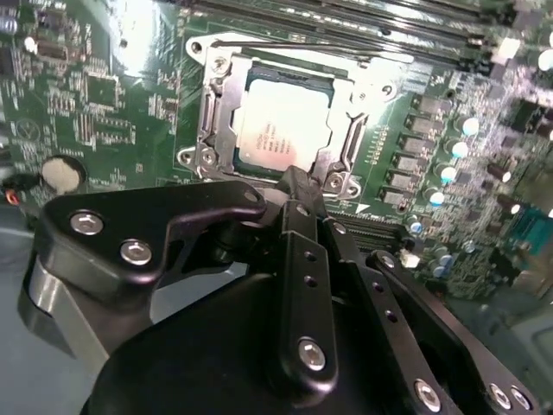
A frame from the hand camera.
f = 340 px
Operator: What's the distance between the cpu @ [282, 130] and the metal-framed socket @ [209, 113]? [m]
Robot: Best guess: 0.038 m.
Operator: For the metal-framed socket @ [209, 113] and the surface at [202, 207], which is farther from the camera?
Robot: The metal-framed socket @ [209, 113] sits farther back.
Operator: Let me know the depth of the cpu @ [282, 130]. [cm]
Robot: Somewhere near 17.2 cm.
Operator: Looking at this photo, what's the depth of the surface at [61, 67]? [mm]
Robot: Somewhere near 167 mm.
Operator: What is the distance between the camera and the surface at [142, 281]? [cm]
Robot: It's about 6.6 cm away.
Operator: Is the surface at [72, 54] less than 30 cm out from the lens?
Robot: yes
